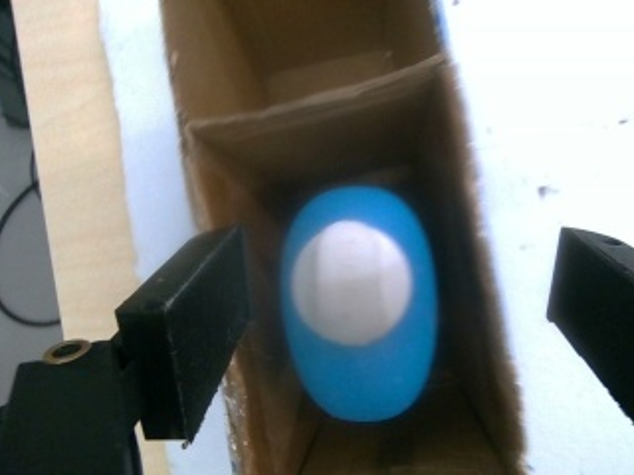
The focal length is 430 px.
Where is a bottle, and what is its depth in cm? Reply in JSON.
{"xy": [365, 327], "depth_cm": 11.5}
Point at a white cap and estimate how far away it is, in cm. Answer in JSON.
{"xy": [351, 282], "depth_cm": 11.2}
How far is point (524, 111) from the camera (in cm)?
30.8
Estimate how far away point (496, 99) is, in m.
0.310
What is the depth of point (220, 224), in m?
0.163
